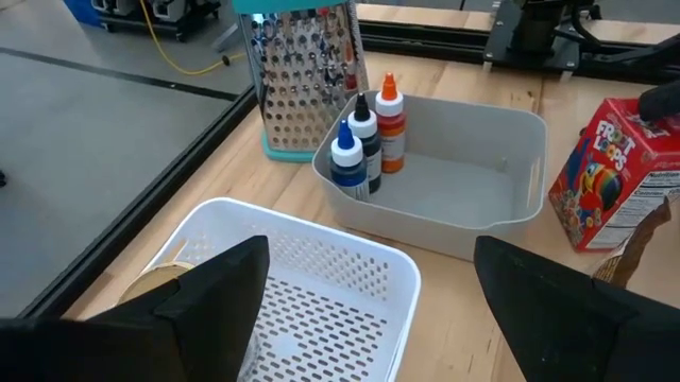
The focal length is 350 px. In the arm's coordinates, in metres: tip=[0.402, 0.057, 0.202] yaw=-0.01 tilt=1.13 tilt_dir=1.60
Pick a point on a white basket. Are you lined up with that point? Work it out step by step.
White basket: at (318, 287)
Going straight down, the gripper lands: below the picture
Error right in the picture ≈ -0.050 m
Error up in the picture ≈ 0.102 m
Picture right, in the arm's axes = (cos(yaw), sin(yaw)) = (cos(-0.01), sin(-0.01)) = (1.000, -0.010)
Picture up, in the arm's axes = (-sin(yaw), cos(yaw)) = (0.010, 1.000)
Move = error right × picture right + error up × picture up = -0.050 × (1.000, -0.010) + 0.102 × (0.010, 1.000) = (-0.049, 0.102) m
New position = tip + move = (0.402, 0.057) + (-0.049, 0.102) = (0.353, 0.159) m
Distance to move = √((-0.049)² + 0.102²) = 0.113 m
Lined up (within 0.02 m)? 0.113 ≥ 0.02, so no
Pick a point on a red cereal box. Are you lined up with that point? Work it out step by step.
Red cereal box: at (610, 174)
Going straight down, the gripper lands: below the picture
Error right in the picture ≈ 0.197 m
Error up in the picture ≈ 0.141 m
Picture right, in the arm's axes = (cos(yaw), sin(yaw)) = (cos(-0.01), sin(-0.01)) = (1.000, -0.010)
Picture up, in the arm's axes = (-sin(yaw), cos(yaw)) = (0.010, 1.000)
Move = error right × picture right + error up × picture up = 0.197 × (1.000, -0.010) + 0.141 × (0.010, 1.000) = (0.198, 0.139) m
New position = tip + move = (0.402, 0.057) + (0.198, 0.139) = (0.600, 0.196) m
Distance to move = √(0.198² + 0.139²) = 0.242 m
Lined up (within 0.02 m)? 0.242 ≥ 0.02, so no
